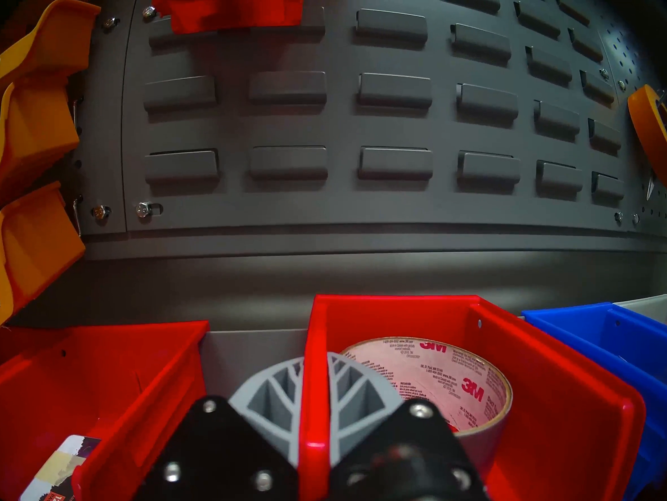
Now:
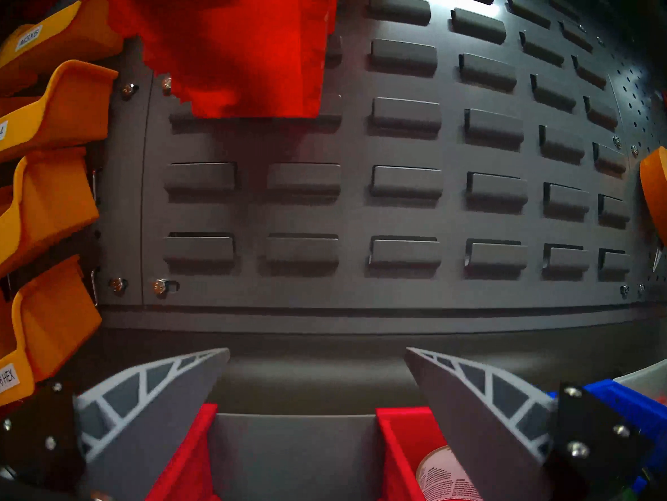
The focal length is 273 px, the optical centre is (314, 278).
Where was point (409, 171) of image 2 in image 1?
[397, 79]
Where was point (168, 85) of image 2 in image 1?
[148, 12]
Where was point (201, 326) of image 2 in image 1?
[188, 249]
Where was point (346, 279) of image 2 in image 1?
[336, 192]
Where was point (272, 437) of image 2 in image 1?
[266, 354]
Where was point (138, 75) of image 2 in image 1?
[120, 8]
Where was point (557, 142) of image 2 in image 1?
[545, 63]
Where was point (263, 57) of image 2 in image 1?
out of view
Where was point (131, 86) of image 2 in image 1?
[113, 19]
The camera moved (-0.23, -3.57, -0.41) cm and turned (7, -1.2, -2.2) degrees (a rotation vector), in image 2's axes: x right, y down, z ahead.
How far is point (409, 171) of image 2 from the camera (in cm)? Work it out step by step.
Same point in image 1: (397, 79)
Lens distortion: too large to triangulate
Estimated depth ≈ 18.7 cm
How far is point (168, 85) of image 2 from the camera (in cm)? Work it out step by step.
Same point in image 1: (148, 12)
Lens distortion: too large to triangulate
Estimated depth ≈ 17.9 cm
